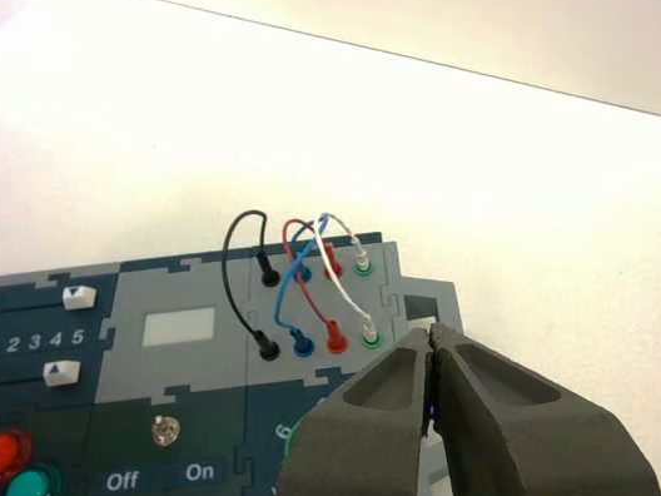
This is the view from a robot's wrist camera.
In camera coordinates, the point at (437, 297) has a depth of 384 millimeters.
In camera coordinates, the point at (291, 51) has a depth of 665 millimeters.
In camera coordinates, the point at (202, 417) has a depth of 346 millimeters.
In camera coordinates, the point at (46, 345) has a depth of 391 millimeters.
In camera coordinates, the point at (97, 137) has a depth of 629 millimeters.
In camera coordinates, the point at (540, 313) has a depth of 429 millimeters.
